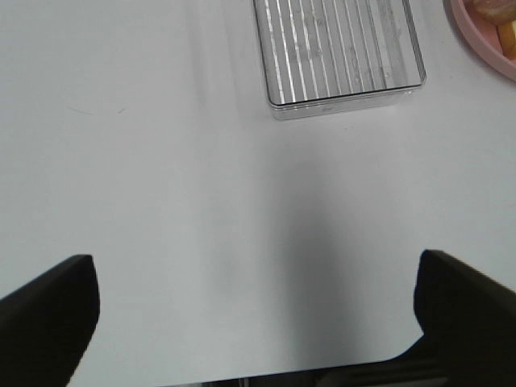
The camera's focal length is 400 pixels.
Q1. gripper pushed 20 cm where it points... still short of the empty tray located at 339,56?
A1. Yes.

Q2. Quick one: gripper-relative move to the pink plate located at 484,33, all three components? [cm]
A2. Right by 22.4 cm, then up by 6.3 cm, then forward by 30.7 cm.

Q3. Lateral offset direction of the empty tray located at 339,56 relative to the TCP: left or right?
A3. Right.

Q4. Along the gripper's own up/down axis, how far is the empty tray located at 339,56 from the gripper's pointing line? [cm]
A4. Up by 4.2 cm.

